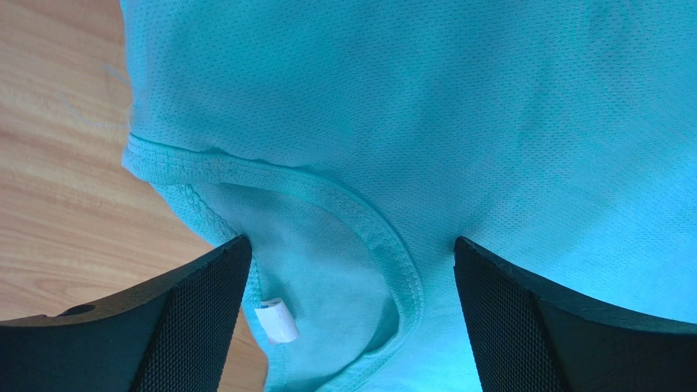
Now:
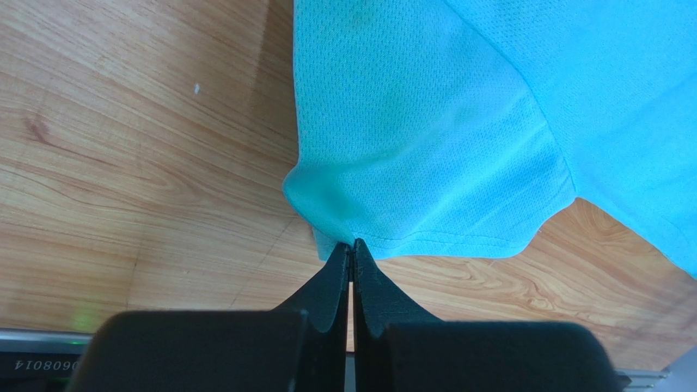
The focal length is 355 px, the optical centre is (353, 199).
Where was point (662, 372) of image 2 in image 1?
out of view
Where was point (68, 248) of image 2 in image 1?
out of view
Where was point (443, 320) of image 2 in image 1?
on the gripper
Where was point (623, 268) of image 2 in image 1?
out of view
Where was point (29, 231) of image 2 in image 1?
out of view
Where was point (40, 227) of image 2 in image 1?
out of view
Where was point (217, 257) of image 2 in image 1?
out of view
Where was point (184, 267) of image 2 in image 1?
out of view
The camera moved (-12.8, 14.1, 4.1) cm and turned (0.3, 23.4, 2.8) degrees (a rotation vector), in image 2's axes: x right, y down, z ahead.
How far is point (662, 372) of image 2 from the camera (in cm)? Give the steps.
In image 1: out of view, so can't triangulate
Depth ≈ 63.8 cm
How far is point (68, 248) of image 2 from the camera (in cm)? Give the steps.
In image 1: out of view, so can't triangulate
Depth ≈ 12.6 cm
